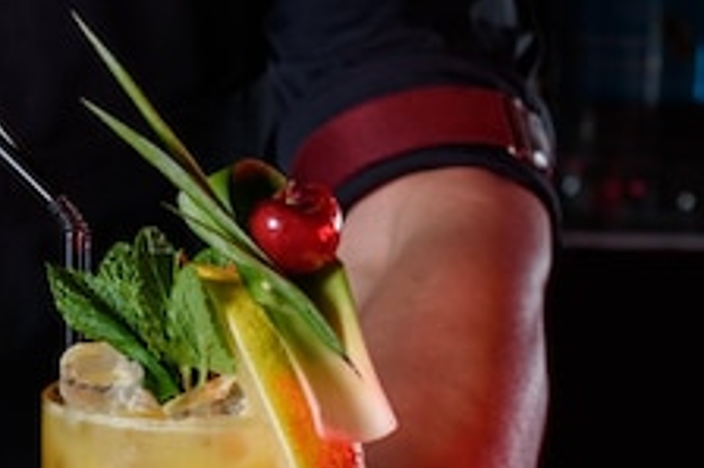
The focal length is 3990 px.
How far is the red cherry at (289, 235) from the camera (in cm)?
109.9
